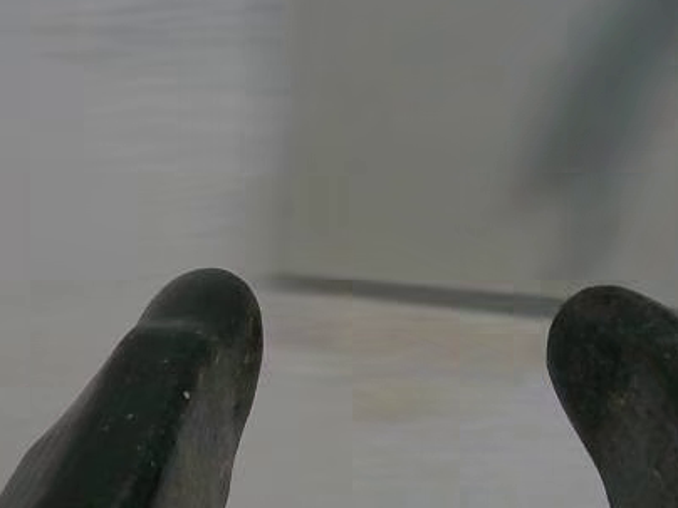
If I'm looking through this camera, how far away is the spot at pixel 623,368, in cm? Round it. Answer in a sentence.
Looking through the camera, the spot at pixel 623,368 is about 8 cm away.
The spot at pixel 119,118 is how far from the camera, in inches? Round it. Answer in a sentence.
The spot at pixel 119,118 is at a depth of 8 in.
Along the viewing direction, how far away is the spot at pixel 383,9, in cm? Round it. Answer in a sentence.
The estimated depth of the spot at pixel 383,9 from the camera is 18 cm.
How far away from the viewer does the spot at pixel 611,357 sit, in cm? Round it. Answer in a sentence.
The spot at pixel 611,357 appears at a camera distance of 8 cm.
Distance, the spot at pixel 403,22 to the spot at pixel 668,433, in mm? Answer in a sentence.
A string stretched from the spot at pixel 403,22 to the spot at pixel 668,433 would measure 137 mm.
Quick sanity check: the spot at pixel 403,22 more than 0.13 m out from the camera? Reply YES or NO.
YES
